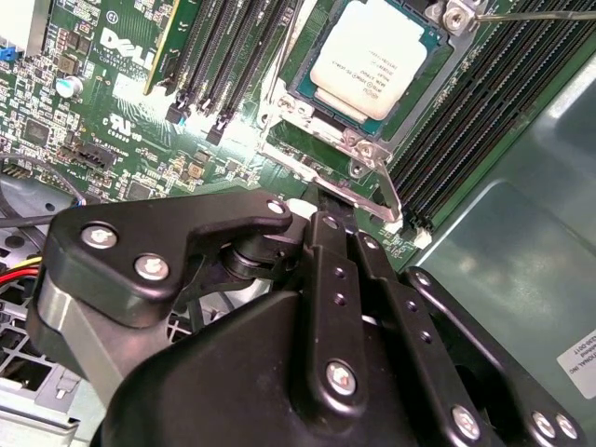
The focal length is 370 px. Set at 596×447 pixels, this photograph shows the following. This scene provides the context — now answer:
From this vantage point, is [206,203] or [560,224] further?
[560,224]

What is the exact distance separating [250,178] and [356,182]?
2.33 inches

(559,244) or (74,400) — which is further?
(74,400)

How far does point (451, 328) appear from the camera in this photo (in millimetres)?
105

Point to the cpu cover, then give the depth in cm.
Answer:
(358, 154), 19.2 cm

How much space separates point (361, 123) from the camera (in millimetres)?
183

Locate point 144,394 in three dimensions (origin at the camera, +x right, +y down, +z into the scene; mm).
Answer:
(-22, 25, 53)

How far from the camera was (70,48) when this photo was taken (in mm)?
172

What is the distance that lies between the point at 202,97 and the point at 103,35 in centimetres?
5.2

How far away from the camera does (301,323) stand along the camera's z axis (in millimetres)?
77

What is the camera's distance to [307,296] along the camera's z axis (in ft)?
0.274

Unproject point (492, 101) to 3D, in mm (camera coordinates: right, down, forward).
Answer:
(97, -60, 182)

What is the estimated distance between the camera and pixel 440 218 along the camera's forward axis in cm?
21.4

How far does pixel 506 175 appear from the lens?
191 mm

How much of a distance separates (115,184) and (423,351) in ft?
0.621

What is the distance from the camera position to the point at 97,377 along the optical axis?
6.5 cm

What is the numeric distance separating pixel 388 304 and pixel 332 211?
54mm
